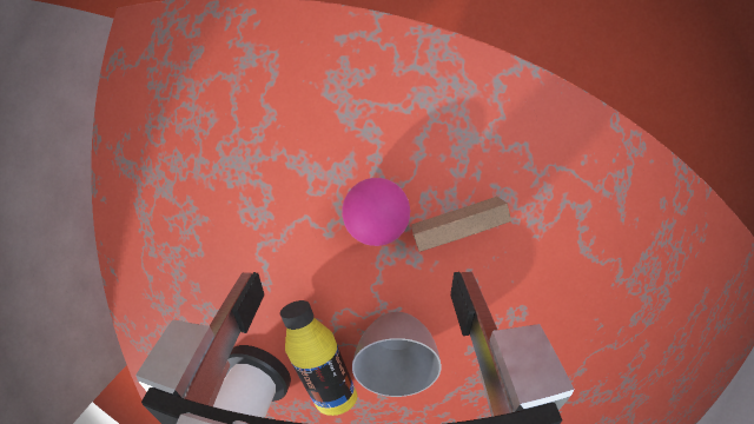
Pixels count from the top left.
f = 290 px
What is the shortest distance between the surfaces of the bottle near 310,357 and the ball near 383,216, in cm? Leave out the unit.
8
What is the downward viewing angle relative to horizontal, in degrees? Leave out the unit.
74
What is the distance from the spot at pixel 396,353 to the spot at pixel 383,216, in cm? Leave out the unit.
17
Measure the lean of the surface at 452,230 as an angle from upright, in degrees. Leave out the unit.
89
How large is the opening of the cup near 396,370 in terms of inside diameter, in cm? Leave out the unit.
7
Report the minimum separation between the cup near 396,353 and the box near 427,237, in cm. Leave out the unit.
7
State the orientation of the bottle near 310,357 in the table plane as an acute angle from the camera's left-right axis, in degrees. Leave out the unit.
77
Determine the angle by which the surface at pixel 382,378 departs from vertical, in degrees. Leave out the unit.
7
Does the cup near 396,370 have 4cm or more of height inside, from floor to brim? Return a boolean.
True
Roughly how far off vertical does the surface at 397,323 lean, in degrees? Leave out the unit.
10
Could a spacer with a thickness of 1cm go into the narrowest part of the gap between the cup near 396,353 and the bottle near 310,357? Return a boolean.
True
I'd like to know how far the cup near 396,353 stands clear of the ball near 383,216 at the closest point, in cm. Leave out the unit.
7
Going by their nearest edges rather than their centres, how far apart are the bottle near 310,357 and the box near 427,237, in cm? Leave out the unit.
11
